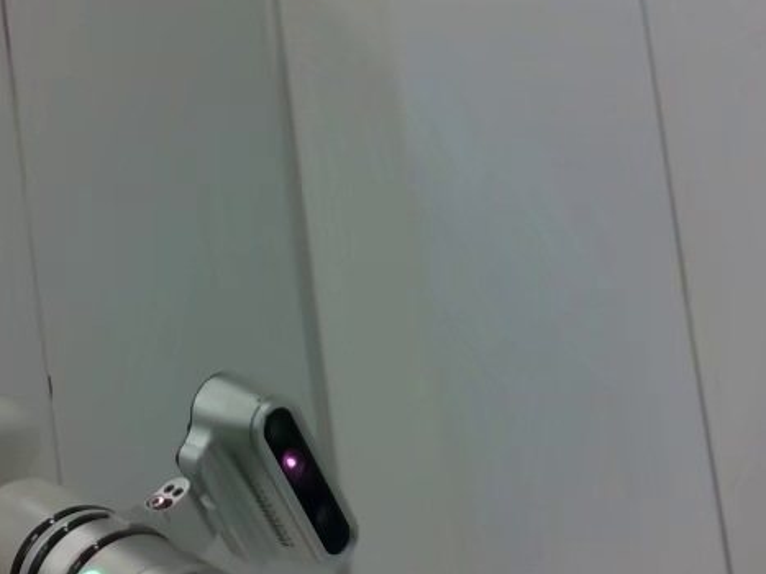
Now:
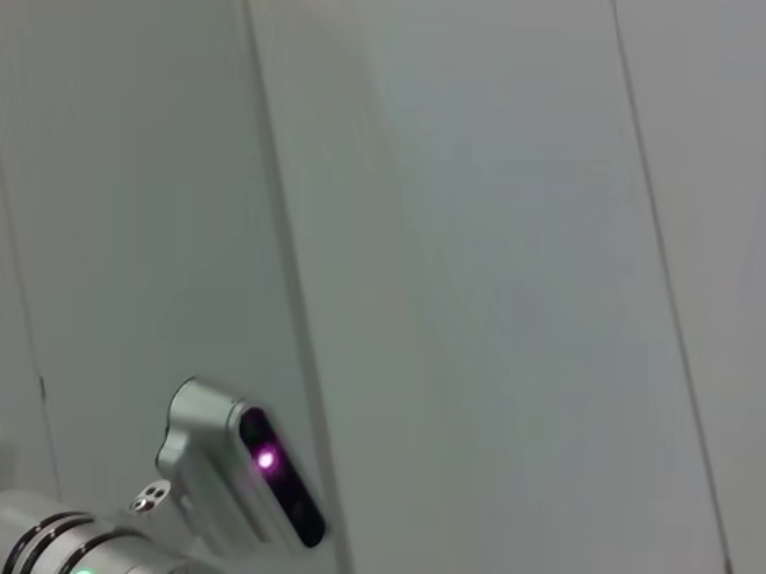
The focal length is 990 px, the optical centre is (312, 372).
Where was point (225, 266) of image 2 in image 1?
[241, 274]
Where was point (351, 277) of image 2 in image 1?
[367, 293]
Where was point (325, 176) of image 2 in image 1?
[346, 189]
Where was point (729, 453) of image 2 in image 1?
[742, 495]
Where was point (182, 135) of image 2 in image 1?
[205, 141]
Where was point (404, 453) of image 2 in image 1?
[410, 472]
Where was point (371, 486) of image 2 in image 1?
[376, 503]
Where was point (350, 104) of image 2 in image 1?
[375, 119]
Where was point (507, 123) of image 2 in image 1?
[533, 148]
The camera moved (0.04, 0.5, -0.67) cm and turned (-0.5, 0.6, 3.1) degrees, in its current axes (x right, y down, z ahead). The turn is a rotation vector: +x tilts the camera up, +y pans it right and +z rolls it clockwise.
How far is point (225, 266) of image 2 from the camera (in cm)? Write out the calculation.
Same point in image 1: (241, 274)
Lens distortion: small
With the camera's turn undone = (241, 274) rotated by (0.5, -0.6, -3.1) degrees = (225, 269)
Disparity in y = 269 − 266 = 3 px, too small to triangulate
Depth by eye ≈ 141.3 cm
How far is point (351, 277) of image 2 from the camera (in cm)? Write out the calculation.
Same point in image 1: (367, 293)
Lens distortion: small
With the camera's turn undone = (367, 293) rotated by (0.5, -0.6, -3.1) degrees = (352, 282)
Disparity in y = 282 − 277 = 5 px, too small to triangulate
Depth by eye ≈ 114.2 cm
